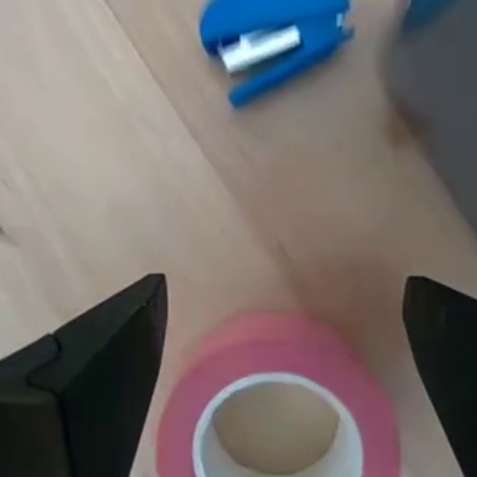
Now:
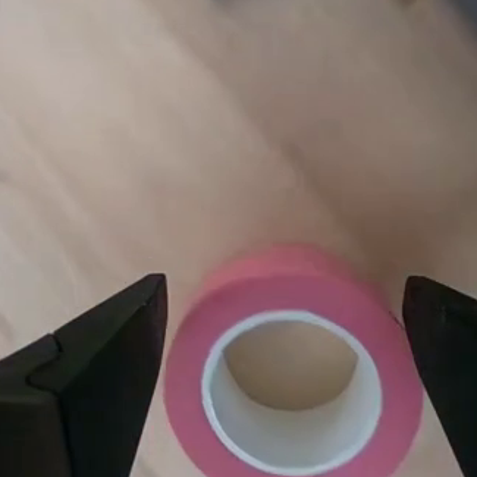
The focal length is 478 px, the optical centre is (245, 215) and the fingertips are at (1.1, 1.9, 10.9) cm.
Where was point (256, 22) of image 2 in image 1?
[265, 138]
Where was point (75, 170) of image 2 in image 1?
[79, 238]
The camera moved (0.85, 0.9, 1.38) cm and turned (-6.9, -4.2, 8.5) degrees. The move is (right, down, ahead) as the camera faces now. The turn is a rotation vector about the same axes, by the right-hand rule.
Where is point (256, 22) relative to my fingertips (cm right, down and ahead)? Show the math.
Same point in image 1: (265, 138)
Lens distortion: small
Corrected for the turn = (265, 138) rotated by (6.9, 4.2, -8.5) degrees = (285, 72)
Parallax in y = 72 − 22 = 50 px
Pixels from centre = 72 − 215 = -143 px
Depth = (focal length × move down − pixels from centre × move ahead) / parallax = (478 × 0.9 − (-143) × 1.38) / 50 = (430.2 − (-197.34)) / 50 = 627.54 / 50 = 12.6 cm
Right of the camera = (x − centre x) × depth / focal length = (256 − 245) × 12.6 / 478 = 0.3 cm
Down from the camera = (y − centre y) × depth / focal length = (22 − 215) × 12.6 / 478 = -5.1 cm
From the fingertips = (right, down, depth) − fingertips = (0.3, -5.1, 12.6) − (1.1, 1.9, 10.9) = (-0.8, -7.0, 1.7) cm
Would the fingertips close on that exact spot? no
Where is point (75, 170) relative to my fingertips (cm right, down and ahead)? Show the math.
Same point in image 1: (79, 238)
Lens distortion: small
Corrected for the turn = (79, 238) rotated by (6.9, 4.2, -8.5) degrees = (118, 202)
Parallax in x = 118 − 75 = 43 px
Pixels from centre = 118 − 245 = -127 px
Depth = (focal length × move right − pixels from centre × move ahead) / parallax = (478 × 0.85 − (-127) × 1.38) / 43 = (406.3 − (-175.26)) / 43 = 581.56 / 43 = 13.5 cm
Right of the camera = (x − centre x) × depth / focal length = (75 − 245) × 13.5 / 478 = -4.8 cm
Down from the camera = (y − centre y) × depth / focal length = (170 − 215) × 13.5 / 478 = -1.3 cm
From the fingertips = (right, down, depth) − fingertips = (-4.8, -1.3, 13.5) − (1.1, 1.9, 10.9) = (-5.9, -3.2, 2.6) cm
Would the fingertips close on that exact spot? no
